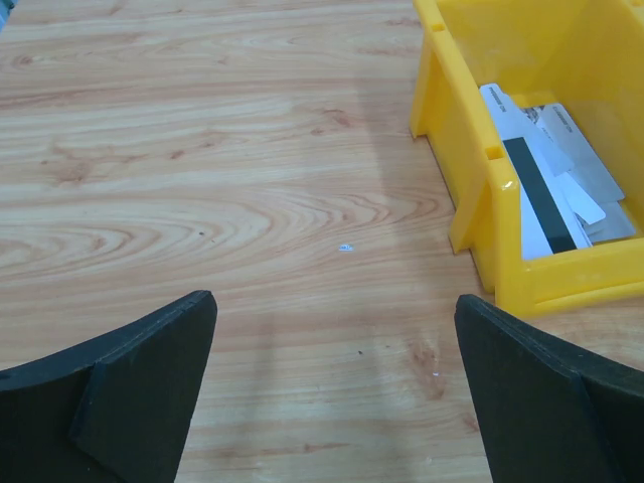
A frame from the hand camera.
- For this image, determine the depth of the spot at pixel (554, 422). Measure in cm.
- 8.0 cm.
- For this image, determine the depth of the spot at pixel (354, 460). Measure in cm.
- 19.2 cm.
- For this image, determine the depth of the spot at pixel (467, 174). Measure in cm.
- 22.2 cm.
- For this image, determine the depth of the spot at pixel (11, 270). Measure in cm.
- 25.4 cm.
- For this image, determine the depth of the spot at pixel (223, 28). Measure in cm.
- 36.9 cm.
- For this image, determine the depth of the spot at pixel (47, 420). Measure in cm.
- 7.1 cm.
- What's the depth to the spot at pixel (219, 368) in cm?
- 21.7 cm.
